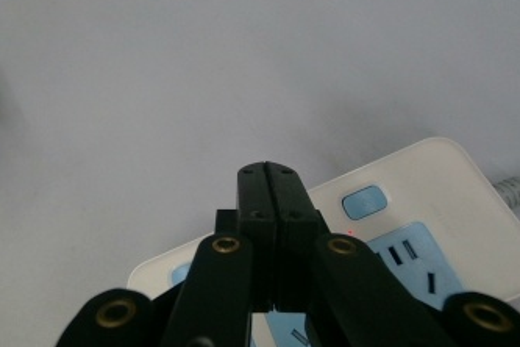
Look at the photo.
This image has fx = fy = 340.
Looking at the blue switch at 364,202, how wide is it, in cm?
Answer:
About 1.1 cm
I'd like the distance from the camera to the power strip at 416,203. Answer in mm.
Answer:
About 144 mm
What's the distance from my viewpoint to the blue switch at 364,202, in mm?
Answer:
About 149 mm
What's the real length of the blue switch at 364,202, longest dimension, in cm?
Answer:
About 1.8 cm
